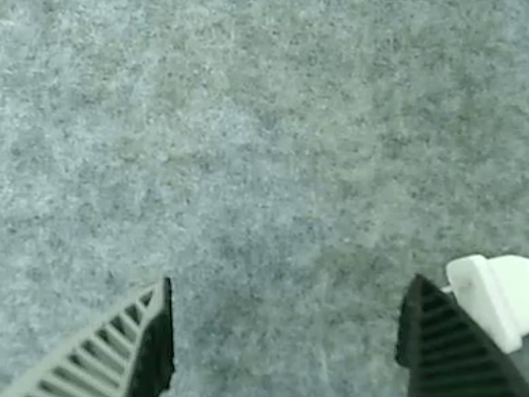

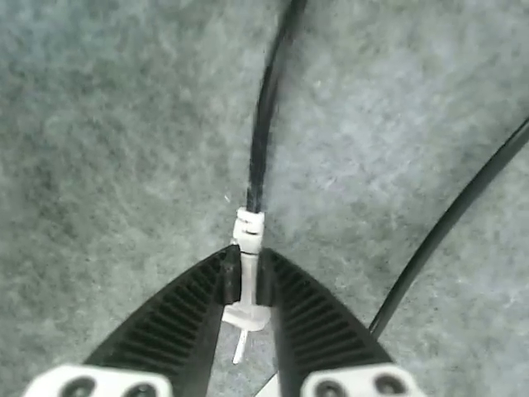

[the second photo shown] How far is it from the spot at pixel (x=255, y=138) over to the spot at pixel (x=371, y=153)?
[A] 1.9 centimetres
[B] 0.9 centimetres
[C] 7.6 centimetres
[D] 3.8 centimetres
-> D
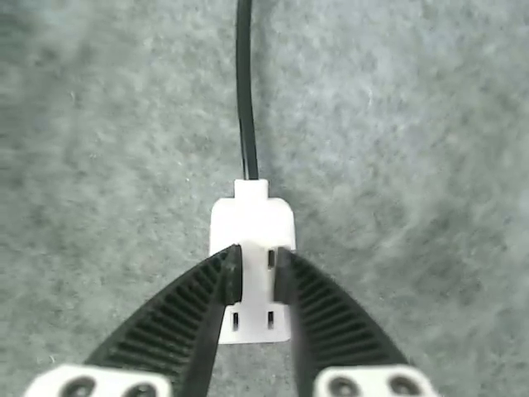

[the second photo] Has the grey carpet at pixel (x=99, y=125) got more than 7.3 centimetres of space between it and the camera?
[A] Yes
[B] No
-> A
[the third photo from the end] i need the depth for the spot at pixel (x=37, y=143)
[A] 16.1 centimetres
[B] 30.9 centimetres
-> A
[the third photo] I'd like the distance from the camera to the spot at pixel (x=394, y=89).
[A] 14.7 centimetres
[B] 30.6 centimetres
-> A
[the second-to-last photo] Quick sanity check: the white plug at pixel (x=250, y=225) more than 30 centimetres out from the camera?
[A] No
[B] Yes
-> A
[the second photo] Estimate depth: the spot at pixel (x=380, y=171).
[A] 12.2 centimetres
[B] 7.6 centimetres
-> A
